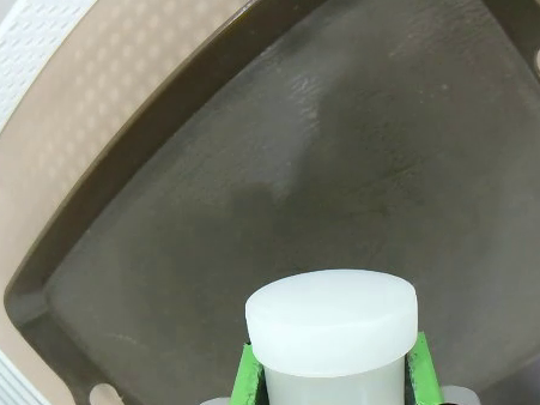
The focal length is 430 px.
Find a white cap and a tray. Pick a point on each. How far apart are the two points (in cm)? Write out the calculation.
White cap: pixel (325, 322), depth ≈ 11.0 cm
Tray: pixel (368, 121), depth ≈ 21.7 cm
Gap in the image plane ≈ 9.2 cm
Depth gap = 21.7 − 11.0 = 10.7 cm
Straight-line distance = √(gap in the image plane² + depth gap²) = √(9.2² + 10.7²) = 14.1 cm
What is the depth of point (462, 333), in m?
0.264
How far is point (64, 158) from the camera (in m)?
0.238
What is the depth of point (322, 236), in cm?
24.5
